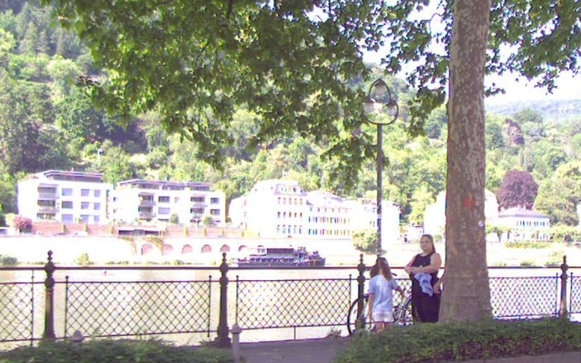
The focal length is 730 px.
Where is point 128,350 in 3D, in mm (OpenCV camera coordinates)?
(-1266, 1260, 5546)

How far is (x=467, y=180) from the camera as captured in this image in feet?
28.1

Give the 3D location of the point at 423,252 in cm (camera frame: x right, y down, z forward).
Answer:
(200, 104, 1098)

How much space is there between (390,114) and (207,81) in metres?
4.00

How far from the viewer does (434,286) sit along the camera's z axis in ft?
33.7

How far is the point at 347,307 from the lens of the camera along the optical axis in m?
11.3

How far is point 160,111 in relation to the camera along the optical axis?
1450 centimetres

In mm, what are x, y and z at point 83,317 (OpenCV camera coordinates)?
(-2702, 1700, 9300)

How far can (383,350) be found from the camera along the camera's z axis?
22.5ft

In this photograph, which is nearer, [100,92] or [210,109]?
[100,92]

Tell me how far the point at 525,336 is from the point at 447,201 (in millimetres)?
1725

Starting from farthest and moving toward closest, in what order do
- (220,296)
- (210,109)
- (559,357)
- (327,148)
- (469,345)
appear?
(210,109)
(327,148)
(220,296)
(559,357)
(469,345)

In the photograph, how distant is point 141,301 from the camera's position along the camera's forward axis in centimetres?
974

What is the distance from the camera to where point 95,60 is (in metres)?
11.9

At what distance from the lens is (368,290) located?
31.1ft

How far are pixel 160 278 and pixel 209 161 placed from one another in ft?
20.1

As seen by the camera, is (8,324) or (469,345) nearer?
(469,345)

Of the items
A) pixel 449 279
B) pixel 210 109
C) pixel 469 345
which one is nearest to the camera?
pixel 469 345

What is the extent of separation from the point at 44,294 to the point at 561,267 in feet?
32.9

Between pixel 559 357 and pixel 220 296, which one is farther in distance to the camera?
pixel 220 296

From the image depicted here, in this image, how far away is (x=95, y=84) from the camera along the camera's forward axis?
454 inches

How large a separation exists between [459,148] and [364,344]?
281cm

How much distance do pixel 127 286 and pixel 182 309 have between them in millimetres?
898
